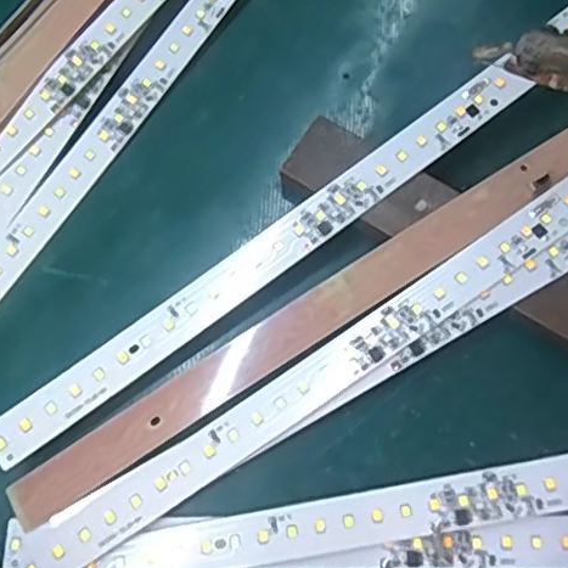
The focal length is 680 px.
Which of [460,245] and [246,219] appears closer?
[460,245]

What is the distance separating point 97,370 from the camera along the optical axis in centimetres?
25.6

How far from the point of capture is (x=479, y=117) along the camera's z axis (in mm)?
264

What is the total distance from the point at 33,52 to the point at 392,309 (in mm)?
186

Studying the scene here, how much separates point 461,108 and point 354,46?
2.47 inches

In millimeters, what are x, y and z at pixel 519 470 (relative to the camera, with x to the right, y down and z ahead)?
(82, 64, 241)

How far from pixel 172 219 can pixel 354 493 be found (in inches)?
5.03

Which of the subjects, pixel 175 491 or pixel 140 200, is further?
pixel 140 200

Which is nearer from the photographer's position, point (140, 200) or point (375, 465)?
point (375, 465)

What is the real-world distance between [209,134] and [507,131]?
0.129 meters

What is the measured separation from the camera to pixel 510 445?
9.95 inches

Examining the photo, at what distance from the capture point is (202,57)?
11.70 inches

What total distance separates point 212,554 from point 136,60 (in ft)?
0.655

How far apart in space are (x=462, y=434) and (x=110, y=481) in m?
0.128

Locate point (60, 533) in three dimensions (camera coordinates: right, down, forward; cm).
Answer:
(-7.7, 8.5, 24.9)

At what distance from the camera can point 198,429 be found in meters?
0.253

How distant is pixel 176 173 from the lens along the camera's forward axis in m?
0.286

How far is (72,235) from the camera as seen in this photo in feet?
0.926

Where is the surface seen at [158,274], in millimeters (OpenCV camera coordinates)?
(-50, -4, 276)

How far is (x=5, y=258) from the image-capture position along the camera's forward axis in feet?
0.920

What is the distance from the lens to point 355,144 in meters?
0.270
